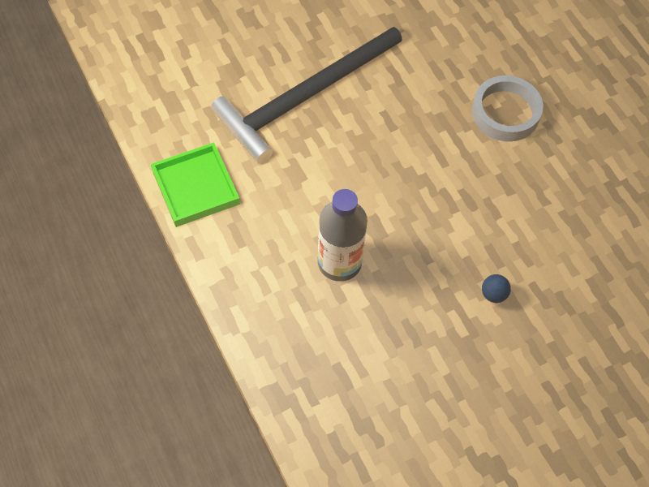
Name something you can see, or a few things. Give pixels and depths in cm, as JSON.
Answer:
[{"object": "hammer", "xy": [297, 95], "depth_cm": 144.6}, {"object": "bottle", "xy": [341, 236], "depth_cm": 123.7}]

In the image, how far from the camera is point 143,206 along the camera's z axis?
2447 millimetres

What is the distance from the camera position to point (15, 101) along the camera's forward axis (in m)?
2.577

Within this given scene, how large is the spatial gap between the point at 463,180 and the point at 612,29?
14.14 inches

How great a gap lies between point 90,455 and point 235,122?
1.035m

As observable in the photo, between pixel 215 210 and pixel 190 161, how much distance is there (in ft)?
0.290

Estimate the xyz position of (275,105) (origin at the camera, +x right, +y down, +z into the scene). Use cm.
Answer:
(-6.8, -19.3, 143.5)

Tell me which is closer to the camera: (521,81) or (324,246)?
(324,246)

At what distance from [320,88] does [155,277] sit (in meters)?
1.022

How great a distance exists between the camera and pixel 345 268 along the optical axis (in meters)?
1.307

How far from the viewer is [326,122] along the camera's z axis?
1.454 meters

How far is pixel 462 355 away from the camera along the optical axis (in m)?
1.297

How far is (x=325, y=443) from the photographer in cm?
124.0

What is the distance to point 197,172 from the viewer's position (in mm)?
1408

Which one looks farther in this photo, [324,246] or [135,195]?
[135,195]

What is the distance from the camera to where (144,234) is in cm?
241.2

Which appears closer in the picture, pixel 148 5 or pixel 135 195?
pixel 148 5

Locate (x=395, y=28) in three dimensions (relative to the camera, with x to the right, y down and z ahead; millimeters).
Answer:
(104, -314, 1504)
